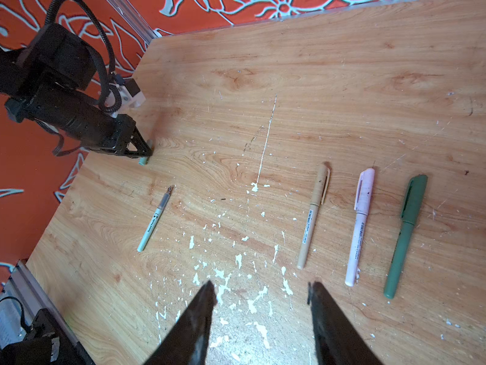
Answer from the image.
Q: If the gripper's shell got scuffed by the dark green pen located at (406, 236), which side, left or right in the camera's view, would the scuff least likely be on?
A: left
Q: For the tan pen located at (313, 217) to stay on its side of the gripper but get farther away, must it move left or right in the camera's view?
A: right
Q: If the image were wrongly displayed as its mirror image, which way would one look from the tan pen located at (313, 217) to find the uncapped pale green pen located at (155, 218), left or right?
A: right
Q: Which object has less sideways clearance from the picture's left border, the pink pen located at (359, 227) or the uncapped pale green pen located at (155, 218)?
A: the uncapped pale green pen
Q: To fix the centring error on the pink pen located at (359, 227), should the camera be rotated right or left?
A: right
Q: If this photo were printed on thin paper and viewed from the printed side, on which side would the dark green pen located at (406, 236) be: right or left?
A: right
